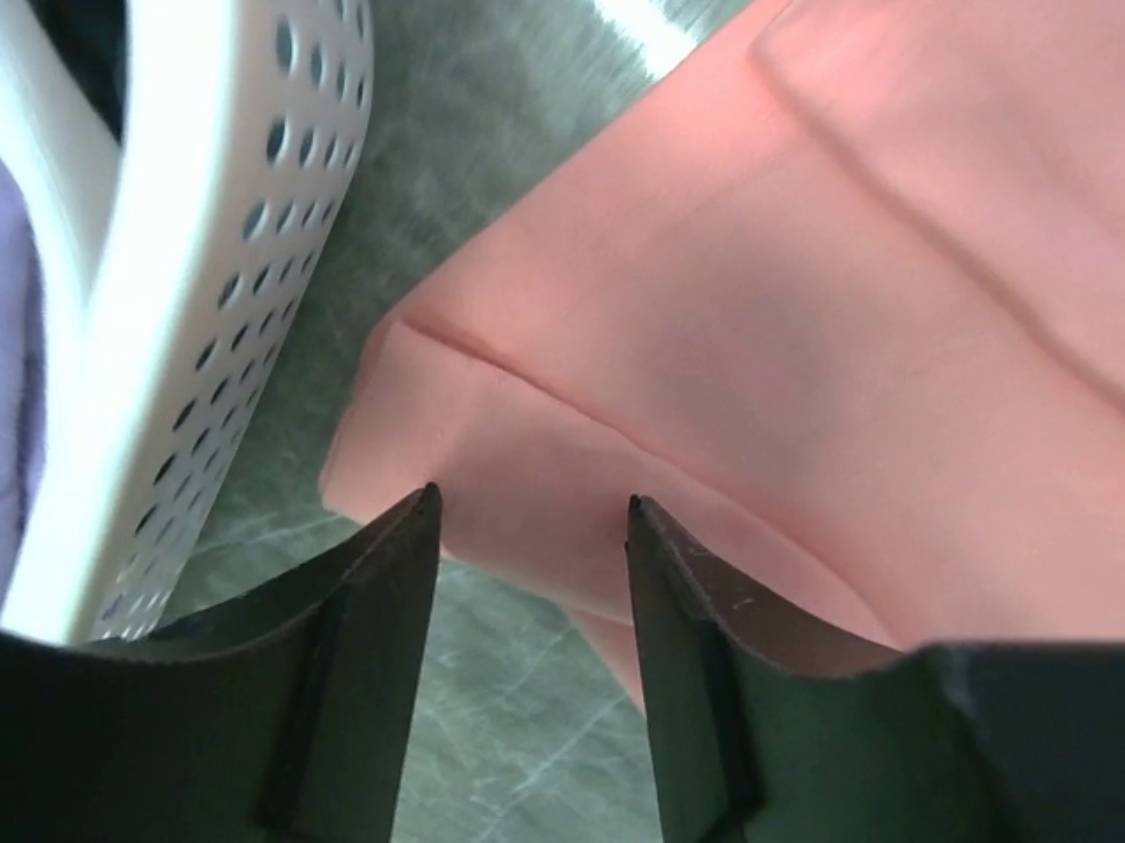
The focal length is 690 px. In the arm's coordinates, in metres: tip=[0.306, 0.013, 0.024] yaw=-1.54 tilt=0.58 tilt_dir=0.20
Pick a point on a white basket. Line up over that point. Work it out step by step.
White basket: at (248, 88)
Spot straight below the gripper: (540, 486)
Error right in the image ≈ -0.013 m
Error up in the image ≈ 0.072 m
Image right, in the arm's axes = (cos(yaw), sin(yaw)) = (cos(-1.54), sin(-1.54)) = (0.031, -1.000)
Image up, in the arm's axes = (-sin(yaw), cos(yaw)) = (1.000, 0.031)
Move = error right × image right + error up × image up = -0.013 × (0.031, -1.000) + 0.072 × (1.000, 0.031) = (0.072, 0.015) m
New position = tip + move = (0.306, 0.013) + (0.072, 0.015) = (0.378, 0.028) m
Length of the move = √(0.072² + 0.015²) = 0.074 m
Lined up before moving (within 0.02 m)? 0.074 ≥ 0.02, so no
